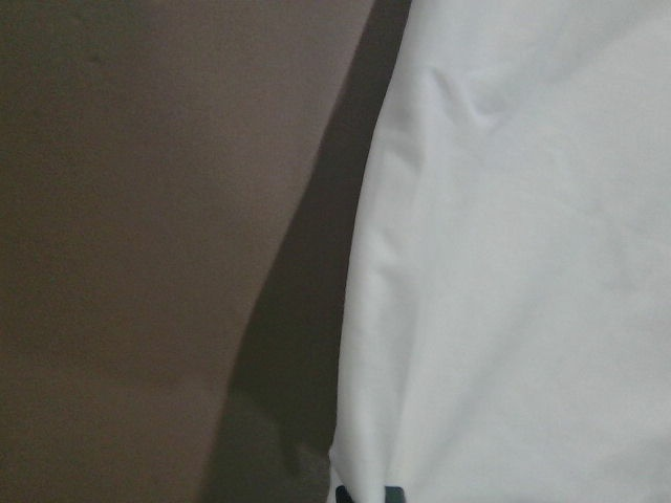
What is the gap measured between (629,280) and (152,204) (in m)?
0.205

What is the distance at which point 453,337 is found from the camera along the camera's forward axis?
0.660 ft

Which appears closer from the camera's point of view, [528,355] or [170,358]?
[170,358]

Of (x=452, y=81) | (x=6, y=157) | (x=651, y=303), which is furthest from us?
(x=651, y=303)

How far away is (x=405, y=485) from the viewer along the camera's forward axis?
19.0 cm

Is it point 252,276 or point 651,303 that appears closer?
point 252,276

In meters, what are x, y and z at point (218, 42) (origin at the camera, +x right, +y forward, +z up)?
(-0.045, 0.186, 0.081)

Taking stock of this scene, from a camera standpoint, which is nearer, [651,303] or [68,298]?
[68,298]

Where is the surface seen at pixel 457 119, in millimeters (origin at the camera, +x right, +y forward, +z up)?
(50, 200, 55)

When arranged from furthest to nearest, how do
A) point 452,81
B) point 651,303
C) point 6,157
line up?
point 651,303, point 452,81, point 6,157

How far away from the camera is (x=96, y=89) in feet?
0.588

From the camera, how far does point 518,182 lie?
207mm

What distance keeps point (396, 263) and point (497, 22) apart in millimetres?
111

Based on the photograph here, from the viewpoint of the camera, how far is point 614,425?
0.710 ft

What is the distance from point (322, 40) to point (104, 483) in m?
0.189

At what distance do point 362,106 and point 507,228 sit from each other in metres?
0.080

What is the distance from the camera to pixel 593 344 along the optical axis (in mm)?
215

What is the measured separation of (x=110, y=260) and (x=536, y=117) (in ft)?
0.596

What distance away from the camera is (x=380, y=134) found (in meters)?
0.194

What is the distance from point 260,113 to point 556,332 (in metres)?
0.155

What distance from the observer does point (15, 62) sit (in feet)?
0.573

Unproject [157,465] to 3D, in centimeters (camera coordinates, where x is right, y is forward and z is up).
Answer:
(-6.8, 18.5, -8.0)

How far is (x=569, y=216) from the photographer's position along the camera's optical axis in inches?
8.34
